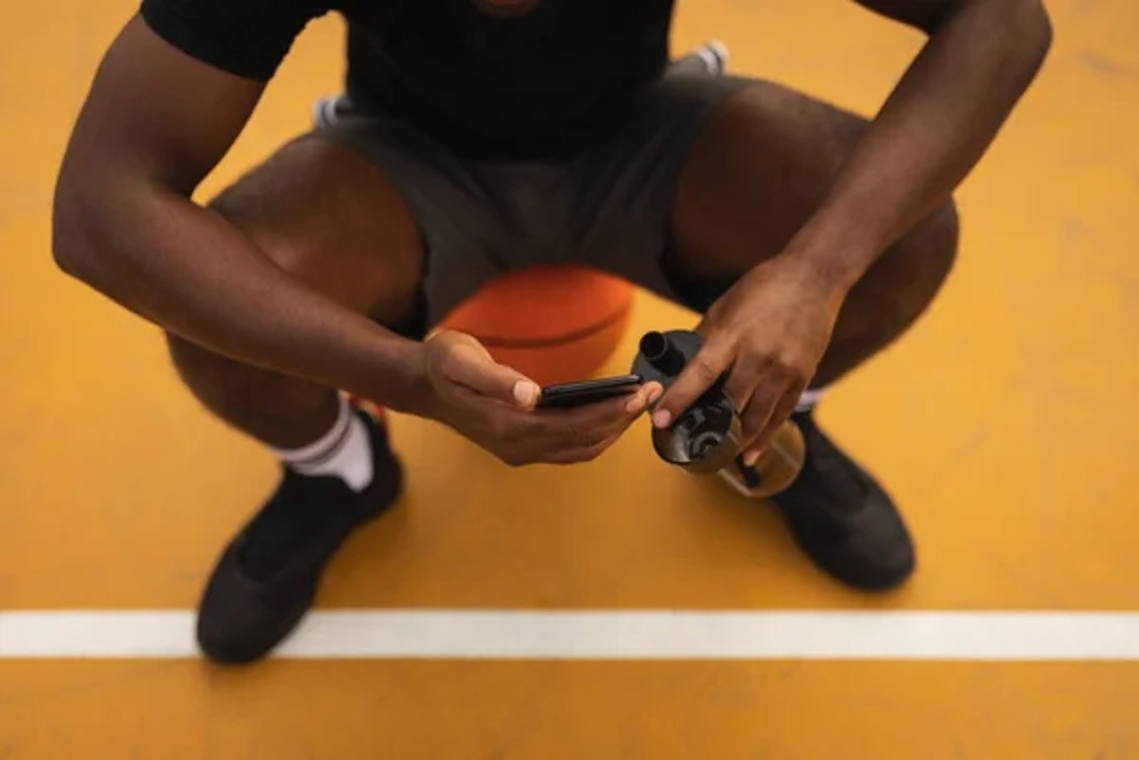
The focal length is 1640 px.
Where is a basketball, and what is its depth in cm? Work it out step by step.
Pixel: (549, 320)
Edges: (439, 325), (627, 318)
Size in the image = sqrt((627 - 439)^2 + (325 - 318)^2) = 188 px
Real size: about 21.1 cm
Depth = focal length * real size / size in the image = 1640 * 21.1 / 188 = 184.1 cm
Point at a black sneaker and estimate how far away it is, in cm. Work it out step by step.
Pixel: (287, 555)
Edges: (204, 652), (386, 436)
Size in the image = sqrt((386 - 204)^2 + (652 - 436)^2) = 282 px
Real size: about 32.2 cm
Depth = focal length * real size / size in the image = 1640 * 32.2 / 282 = 187.3 cm
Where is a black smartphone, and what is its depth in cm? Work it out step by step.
Pixel: (587, 392)
Edges: (538, 401), (642, 380)
Size in the image = sqrt((642 - 538)^2 + (401 - 380)^2) = 106 px
Real size: about 8.9 cm
Depth = focal length * real size / size in the image = 1640 * 8.9 / 106 = 137.7 cm
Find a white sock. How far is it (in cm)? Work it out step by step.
Pixel: (336, 451)
Edges: (285, 462), (371, 443)
Size in the image = sqrt((371 - 285)^2 + (462 - 443)^2) = 88 px
Real size: about 9.8 cm
Depth = focal length * real size / size in the image = 1640 * 9.8 / 88 = 182.6 cm
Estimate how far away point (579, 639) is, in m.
1.855
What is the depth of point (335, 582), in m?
1.912
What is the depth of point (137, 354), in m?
2.121
